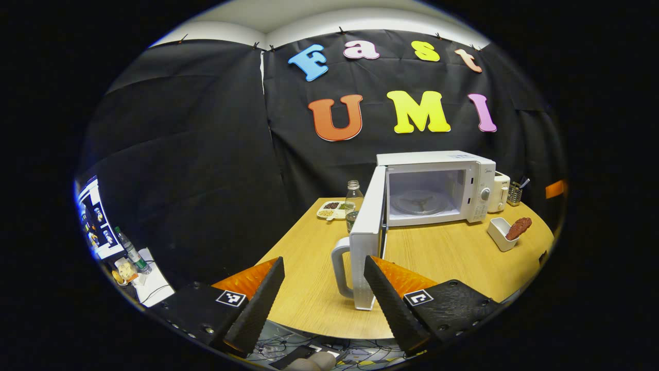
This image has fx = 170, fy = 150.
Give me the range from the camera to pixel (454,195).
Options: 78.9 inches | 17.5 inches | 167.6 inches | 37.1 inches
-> 17.5 inches
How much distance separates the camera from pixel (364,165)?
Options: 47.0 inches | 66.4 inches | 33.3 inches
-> 33.3 inches
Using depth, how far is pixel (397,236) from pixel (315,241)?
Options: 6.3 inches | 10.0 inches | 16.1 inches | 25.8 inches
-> 10.0 inches
